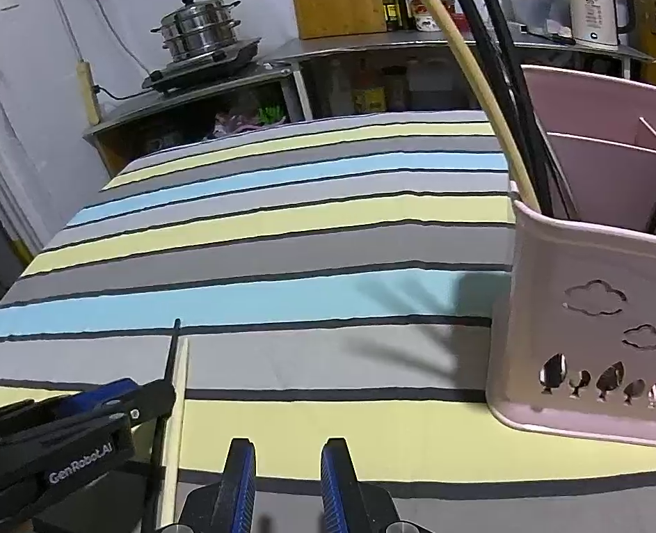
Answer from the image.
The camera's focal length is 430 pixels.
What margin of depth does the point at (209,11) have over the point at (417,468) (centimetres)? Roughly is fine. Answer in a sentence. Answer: The distance from the camera to the point at (209,11) exceeds that to the point at (417,468) by 103 centimetres.
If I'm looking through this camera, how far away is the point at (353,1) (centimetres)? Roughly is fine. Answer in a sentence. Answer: From where the picture was taken, the point at (353,1) is about 134 centimetres away.
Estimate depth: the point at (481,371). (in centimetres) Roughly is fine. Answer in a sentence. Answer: From the viewpoint of this photo, the point at (481,371) is 21 centimetres away.
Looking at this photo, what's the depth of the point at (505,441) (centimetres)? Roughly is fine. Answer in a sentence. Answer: The point at (505,441) has a depth from the camera of 18 centimetres.
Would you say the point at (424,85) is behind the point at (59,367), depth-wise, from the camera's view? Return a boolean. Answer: true
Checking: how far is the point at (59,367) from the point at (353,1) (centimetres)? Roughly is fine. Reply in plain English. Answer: Straight-line distance, the point at (59,367) to the point at (353,1): 153 centimetres.
